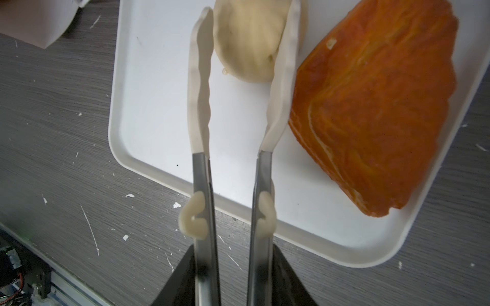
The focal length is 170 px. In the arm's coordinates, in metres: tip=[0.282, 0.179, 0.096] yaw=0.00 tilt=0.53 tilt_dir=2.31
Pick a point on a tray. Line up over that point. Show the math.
Tray: pixel (148, 106)
Going straight down, the gripper lands at: (232, 252)
Error right in the image ≈ -0.136 m
Error up in the image ≈ 0.094 m
Image right, in the arm's axes = (cos(yaw), sin(yaw)) = (cos(0.00), sin(0.00)) = (1.000, 0.000)
Image up, in the arm's axes = (-sin(yaw), cos(yaw)) = (0.000, 1.000)
Move = error right * image right + error up * image up = -0.136 * (1.000, 0.000) + 0.094 * (0.000, 1.000) = (-0.136, 0.094) m
Goal = tip + move = (0.282, 0.179) + (-0.136, 0.094) = (0.146, 0.273) m
Length of the move = sqrt((-0.136)^2 + 0.094^2) = 0.165 m
Lined up to begin with (within 0.02 m)? 0.165 >= 0.02, so no
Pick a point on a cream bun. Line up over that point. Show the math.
Cream bun: pixel (246, 39)
Going straight down, the gripper lands at: (232, 252)
Error right in the image ≈ -0.003 m
Error up in the image ≈ 0.121 m
Image right, in the arm's axes = (cos(yaw), sin(yaw)) = (cos(0.00), sin(0.00)) = (1.000, 0.000)
Image up, in the arm's axes = (-sin(yaw), cos(yaw)) = (0.000, 1.000)
Move = error right * image right + error up * image up = -0.003 * (1.000, 0.000) + 0.121 * (0.000, 1.000) = (-0.003, 0.121) m
Goal = tip + move = (0.282, 0.179) + (-0.003, 0.121) = (0.279, 0.300) m
Length of the move = sqrt((-0.003)^2 + 0.121^2) = 0.121 m
Lined up to begin with (within 0.02 m)? 0.121 >= 0.02, so no
